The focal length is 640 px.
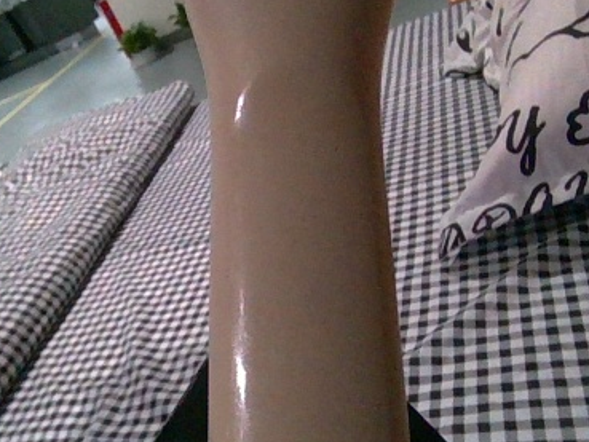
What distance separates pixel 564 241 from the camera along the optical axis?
69.7 cm

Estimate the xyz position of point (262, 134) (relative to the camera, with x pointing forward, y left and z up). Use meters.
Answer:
(0.081, 0.004, 0.011)

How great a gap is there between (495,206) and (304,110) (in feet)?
2.085

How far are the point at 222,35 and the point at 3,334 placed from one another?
948mm

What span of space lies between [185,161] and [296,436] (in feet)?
4.463

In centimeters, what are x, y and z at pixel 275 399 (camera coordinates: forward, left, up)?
(6.9, 0.2, -1.9)

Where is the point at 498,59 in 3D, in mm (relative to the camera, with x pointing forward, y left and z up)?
(931, -286, 227)

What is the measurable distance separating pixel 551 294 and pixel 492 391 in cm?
13.0

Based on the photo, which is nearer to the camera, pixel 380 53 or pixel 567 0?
pixel 380 53

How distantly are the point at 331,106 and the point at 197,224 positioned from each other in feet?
3.407

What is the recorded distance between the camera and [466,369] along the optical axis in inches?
23.95

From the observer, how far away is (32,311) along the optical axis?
3.165 ft

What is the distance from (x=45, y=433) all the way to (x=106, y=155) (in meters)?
0.807

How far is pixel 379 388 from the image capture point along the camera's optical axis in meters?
0.071

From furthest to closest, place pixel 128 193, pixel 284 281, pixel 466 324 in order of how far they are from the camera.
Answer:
pixel 128 193
pixel 466 324
pixel 284 281

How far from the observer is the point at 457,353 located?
24.76 inches

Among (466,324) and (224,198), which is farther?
(466,324)

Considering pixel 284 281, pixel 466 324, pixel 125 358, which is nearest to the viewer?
pixel 284 281

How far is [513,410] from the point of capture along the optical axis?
0.556m

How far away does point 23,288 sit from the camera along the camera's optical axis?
1.012m

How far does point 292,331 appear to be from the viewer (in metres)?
0.071

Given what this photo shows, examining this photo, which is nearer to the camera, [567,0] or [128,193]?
[567,0]

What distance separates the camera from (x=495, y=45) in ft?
3.038
